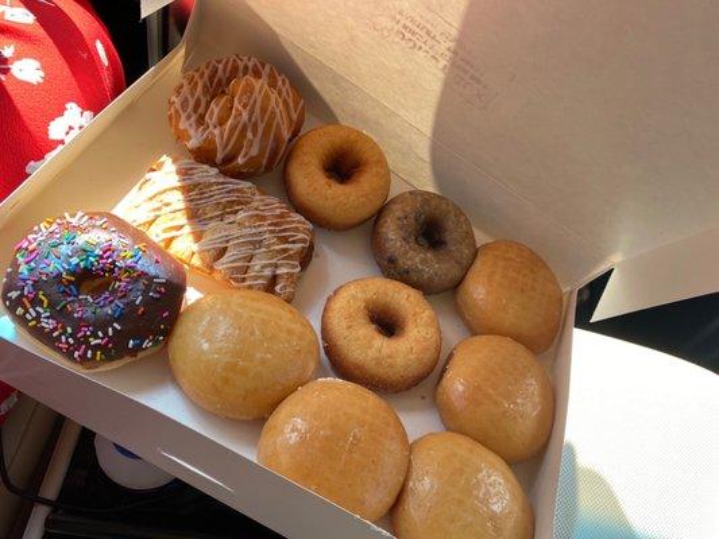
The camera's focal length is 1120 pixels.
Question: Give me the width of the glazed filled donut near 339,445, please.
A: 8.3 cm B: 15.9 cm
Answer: A: 8.3 cm

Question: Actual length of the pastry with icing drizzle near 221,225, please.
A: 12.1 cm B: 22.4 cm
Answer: A: 12.1 cm

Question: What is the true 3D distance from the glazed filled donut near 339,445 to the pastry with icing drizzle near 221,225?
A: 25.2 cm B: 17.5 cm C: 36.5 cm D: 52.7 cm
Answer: B: 17.5 cm

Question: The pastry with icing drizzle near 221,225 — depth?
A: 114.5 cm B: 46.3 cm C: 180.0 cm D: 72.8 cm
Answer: D: 72.8 cm

